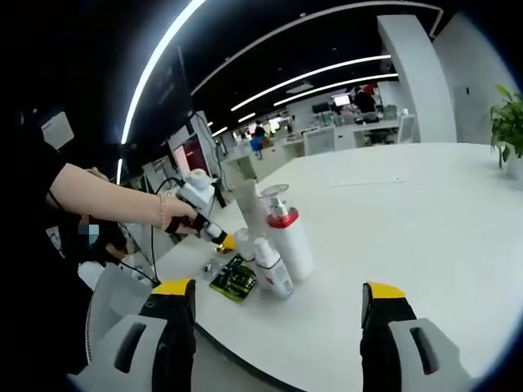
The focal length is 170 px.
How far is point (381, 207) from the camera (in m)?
0.373
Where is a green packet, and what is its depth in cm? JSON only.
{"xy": [234, 281], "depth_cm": 31.8}
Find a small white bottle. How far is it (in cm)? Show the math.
Location: (270, 261)
Edge pixels: (262, 273), (282, 262)
Apparent span = sqrt((282 - 262)^2 + (273 - 262)^2) = 23 px
Actual span ≈ 3.1 cm
Distance from the camera = focal length * actual span / apparent span = 170 * 3.1 / 23 = 22.9 cm
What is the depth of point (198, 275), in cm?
37.6
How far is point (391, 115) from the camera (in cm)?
280.5
